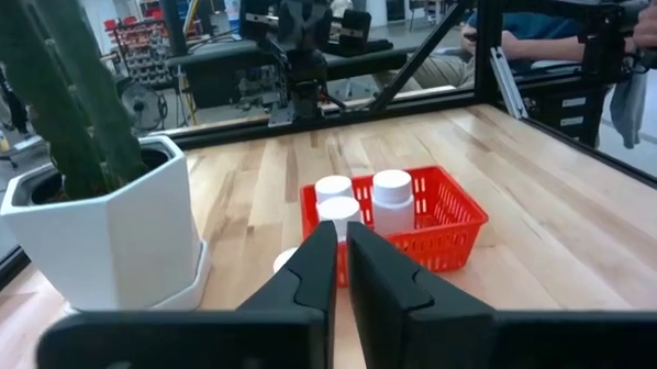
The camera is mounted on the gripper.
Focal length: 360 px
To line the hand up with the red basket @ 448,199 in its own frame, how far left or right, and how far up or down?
13.2 centimetres right, 9.2 centimetres down.
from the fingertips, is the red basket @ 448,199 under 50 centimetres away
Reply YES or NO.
YES.
